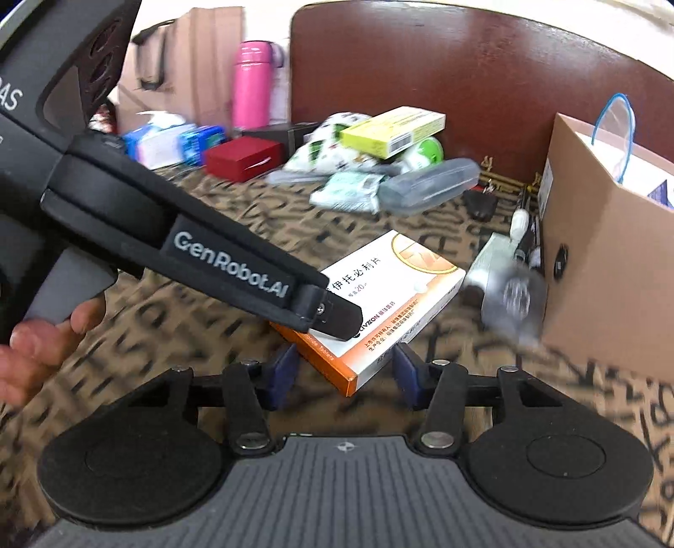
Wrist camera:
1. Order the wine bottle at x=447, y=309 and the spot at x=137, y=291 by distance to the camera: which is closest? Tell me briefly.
I don't see the wine bottle anywhere in the frame.
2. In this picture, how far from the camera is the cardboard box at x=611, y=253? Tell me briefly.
Roughly 12.3 centimeters.
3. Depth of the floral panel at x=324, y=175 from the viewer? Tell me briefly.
I can't see the floral panel here.
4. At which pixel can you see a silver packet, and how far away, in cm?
x=508, y=291, 19.1 centimeters
